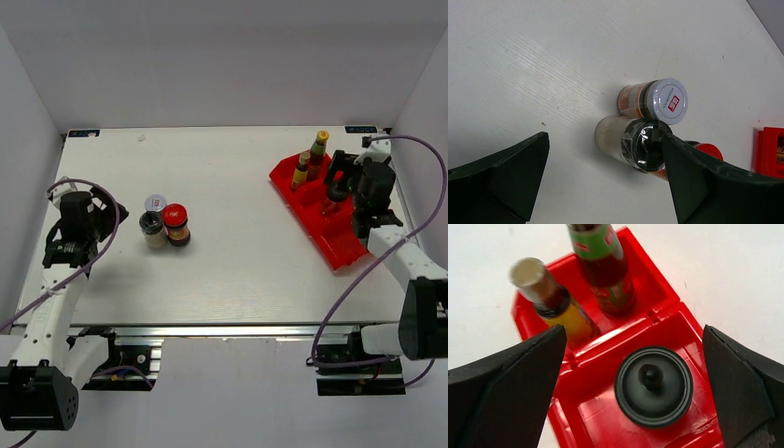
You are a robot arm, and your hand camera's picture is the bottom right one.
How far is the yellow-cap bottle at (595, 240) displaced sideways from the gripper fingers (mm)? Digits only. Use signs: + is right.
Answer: -34
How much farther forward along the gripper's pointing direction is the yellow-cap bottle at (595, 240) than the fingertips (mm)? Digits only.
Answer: 89
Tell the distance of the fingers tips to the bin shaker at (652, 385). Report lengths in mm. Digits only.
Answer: 44
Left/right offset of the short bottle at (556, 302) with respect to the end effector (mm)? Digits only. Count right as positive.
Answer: -74
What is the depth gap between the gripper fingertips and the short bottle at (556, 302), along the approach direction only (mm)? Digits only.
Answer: 64
